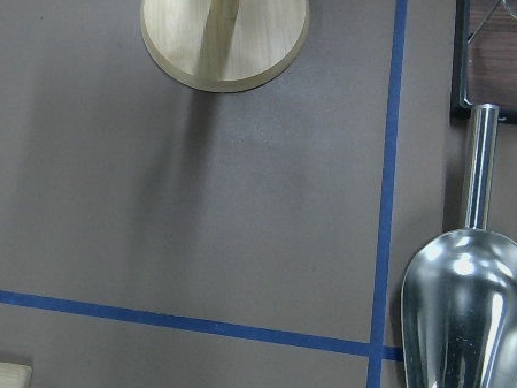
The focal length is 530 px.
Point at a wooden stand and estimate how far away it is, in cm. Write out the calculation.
Position in the image: (225, 9)
Endpoints: (141, 19), (308, 19)
Span in the image = 308 - 141 = 167 px
Real span ≈ 14.7 cm
Depth = focal length · real span / span in the image = 530 · 14.7 / 167 = 46.7 cm
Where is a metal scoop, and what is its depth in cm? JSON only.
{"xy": [470, 309], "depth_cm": 38.0}
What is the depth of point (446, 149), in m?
0.446
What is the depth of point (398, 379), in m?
0.403
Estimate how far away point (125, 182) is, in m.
0.448
